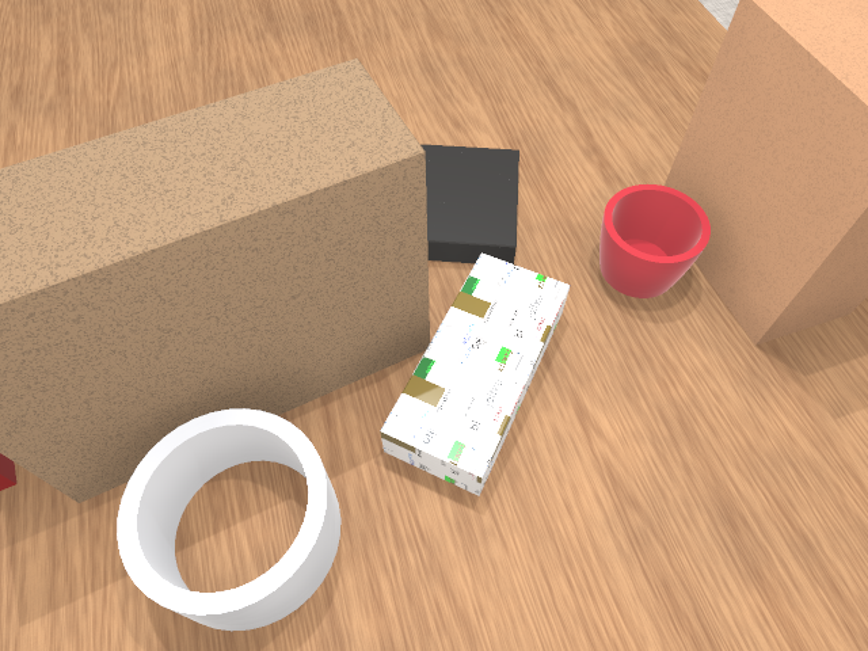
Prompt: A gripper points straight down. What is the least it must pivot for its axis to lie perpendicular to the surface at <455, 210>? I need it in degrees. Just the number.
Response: 0

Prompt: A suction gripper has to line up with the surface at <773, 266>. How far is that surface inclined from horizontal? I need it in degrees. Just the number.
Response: 90

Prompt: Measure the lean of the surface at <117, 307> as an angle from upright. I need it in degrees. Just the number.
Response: 0

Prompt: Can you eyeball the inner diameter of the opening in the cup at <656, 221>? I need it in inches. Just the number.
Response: 2.1

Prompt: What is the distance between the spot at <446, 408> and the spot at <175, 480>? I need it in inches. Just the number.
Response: 5.5

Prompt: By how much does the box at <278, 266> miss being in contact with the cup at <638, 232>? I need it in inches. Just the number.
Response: 4.6

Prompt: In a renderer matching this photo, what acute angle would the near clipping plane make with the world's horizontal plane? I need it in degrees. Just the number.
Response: 33

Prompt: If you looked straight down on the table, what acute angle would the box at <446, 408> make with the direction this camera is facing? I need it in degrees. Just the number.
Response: 27

